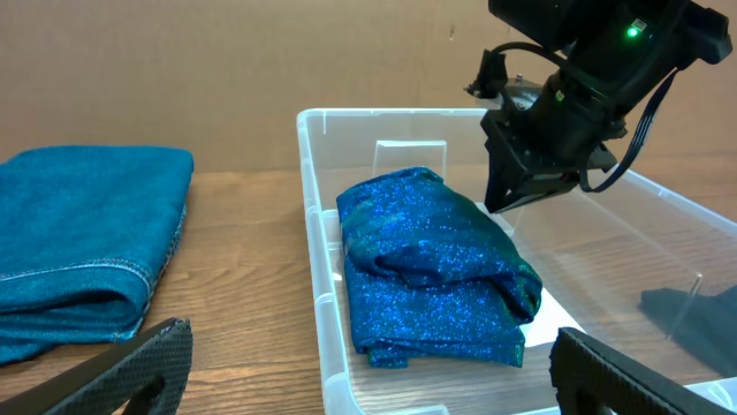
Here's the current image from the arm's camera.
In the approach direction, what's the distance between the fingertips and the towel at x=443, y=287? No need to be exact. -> 17 cm.
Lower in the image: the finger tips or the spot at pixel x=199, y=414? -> The spot at pixel x=199, y=414.
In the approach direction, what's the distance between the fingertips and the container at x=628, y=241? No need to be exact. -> 21 cm.
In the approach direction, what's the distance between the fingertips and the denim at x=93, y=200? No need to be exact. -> 28 cm.
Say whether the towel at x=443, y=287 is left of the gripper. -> No.
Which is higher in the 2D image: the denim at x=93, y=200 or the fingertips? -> The denim at x=93, y=200.
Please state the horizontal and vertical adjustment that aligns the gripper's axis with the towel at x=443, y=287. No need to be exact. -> Right 6 cm; down 11 cm.
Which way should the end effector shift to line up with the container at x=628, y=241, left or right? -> Right.
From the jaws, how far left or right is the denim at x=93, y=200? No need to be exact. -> Left 29 cm.
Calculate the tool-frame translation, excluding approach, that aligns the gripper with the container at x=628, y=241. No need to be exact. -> Right 23 cm; down 10 cm.
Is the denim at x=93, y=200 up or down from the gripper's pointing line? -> Down.
